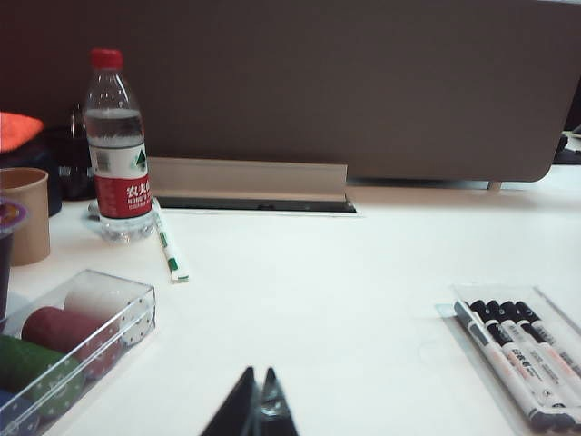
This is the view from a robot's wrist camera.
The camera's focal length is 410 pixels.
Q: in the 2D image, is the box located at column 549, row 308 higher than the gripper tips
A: Yes.
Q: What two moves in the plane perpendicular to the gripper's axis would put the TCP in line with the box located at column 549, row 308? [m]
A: Go 0.26 metres to the right and 0.20 metres down.
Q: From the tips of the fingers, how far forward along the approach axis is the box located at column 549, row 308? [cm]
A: Close to 26 centimetres.
